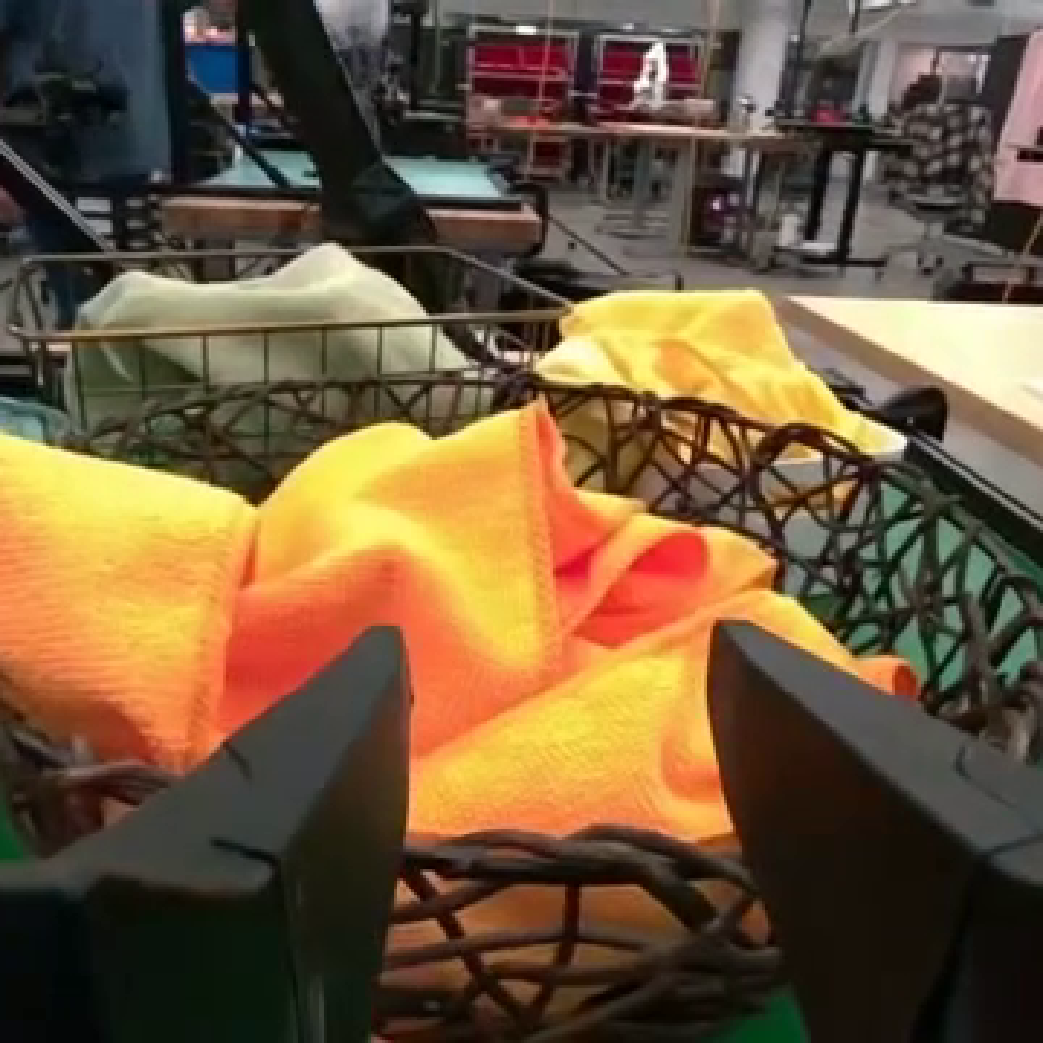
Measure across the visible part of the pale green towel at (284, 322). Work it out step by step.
True size ≈ 17.5 cm
Edges: (71, 354), (418, 303)
Size in pixels = sqrt((418 - 71)^2 + (354 - 303)^2) = 351 px
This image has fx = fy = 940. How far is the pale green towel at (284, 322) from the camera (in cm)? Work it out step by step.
Distance = focal length * true size / size in pixels = 940 * 17.5 / 351 = 46.9 cm
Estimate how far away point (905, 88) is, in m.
4.48
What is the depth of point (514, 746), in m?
0.20
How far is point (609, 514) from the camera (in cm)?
25.6
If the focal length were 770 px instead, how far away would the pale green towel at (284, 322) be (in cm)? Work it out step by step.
Distance = focal length * true size / size in pixels = 770 * 17.5 / 351 = 38.4 cm
